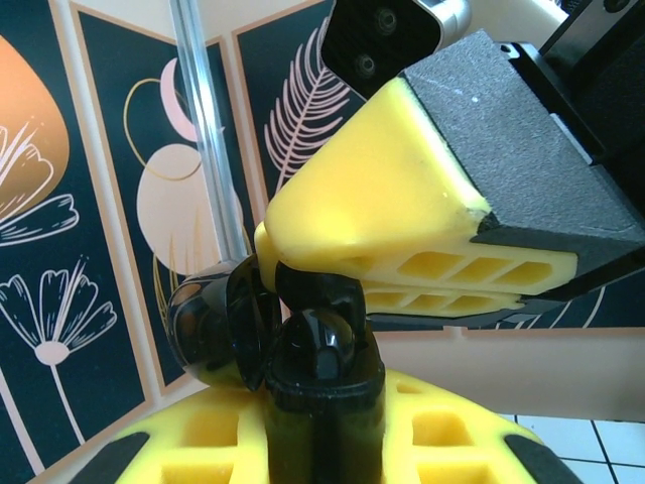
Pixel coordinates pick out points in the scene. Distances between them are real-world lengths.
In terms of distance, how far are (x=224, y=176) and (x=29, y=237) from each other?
0.39m

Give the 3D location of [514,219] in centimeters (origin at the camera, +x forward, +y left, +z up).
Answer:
(6.5, -3.2, 0.4)

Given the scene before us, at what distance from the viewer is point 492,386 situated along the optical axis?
69.6 cm

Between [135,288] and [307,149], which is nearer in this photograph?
[135,288]

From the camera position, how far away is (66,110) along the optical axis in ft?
1.85

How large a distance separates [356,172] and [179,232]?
0.72 meters

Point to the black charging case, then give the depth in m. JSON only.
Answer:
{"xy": [323, 353], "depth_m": 0.061}

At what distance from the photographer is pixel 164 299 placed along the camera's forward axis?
2.268ft

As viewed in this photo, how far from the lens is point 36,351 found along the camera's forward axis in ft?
1.62

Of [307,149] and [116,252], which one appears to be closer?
[116,252]

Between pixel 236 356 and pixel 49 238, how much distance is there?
1.884 ft

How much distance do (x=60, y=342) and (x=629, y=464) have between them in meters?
0.74

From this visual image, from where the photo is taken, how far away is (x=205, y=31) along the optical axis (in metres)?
0.80

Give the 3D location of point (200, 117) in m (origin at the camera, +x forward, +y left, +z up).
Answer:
(0.801, 0.243, 0.256)

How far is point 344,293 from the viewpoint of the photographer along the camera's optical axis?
7.7 cm

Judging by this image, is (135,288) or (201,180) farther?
(201,180)

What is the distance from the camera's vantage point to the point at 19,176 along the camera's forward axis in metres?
0.50

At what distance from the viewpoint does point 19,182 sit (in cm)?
49.7
